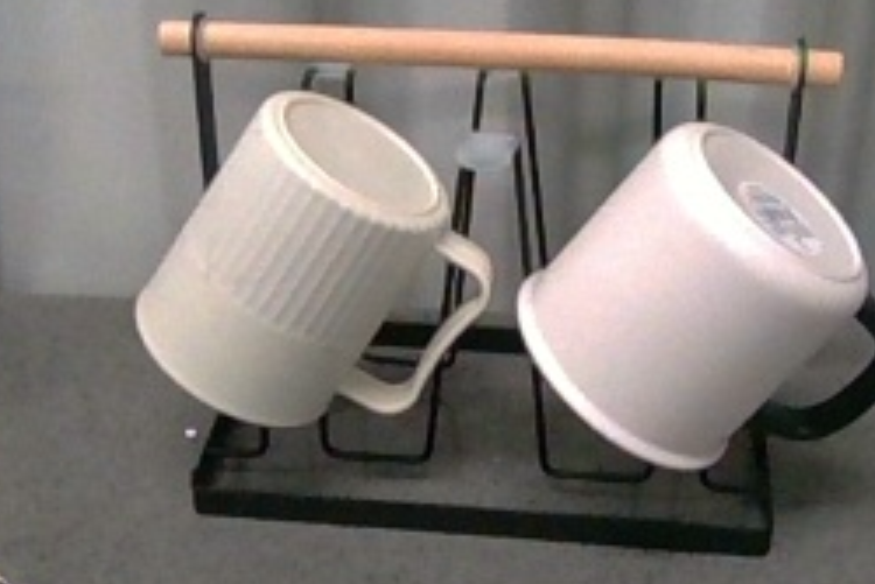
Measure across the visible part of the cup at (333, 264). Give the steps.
Actual size ≈ 11.4 cm
Edges: (234, 414), (411, 149)
Size in the image = sqrt((411 - 234)^2 + (414 - 149)^2) = 319 px
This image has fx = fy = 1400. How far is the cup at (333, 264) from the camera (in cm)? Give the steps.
Depth = focal length * actual size / size in the image = 1400 * 11.4 / 319 = 50.0 cm
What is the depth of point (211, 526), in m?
0.546
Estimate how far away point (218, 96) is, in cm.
54.6
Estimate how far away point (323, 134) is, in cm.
48.7
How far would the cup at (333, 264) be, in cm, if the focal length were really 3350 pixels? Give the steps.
Depth = focal length * actual size / size in the image = 3350 * 11.4 / 319 = 119.7 cm
